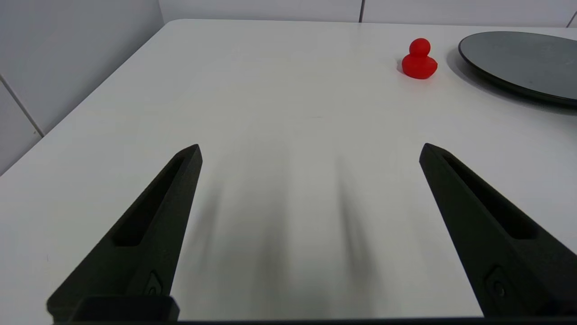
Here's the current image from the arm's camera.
1. To get the red toy duck more centred, should the arm rotate the camera a bit right?
yes
2. Which side of the frame, left or right, holds the round dark grey plate at x=525, y=60?
right
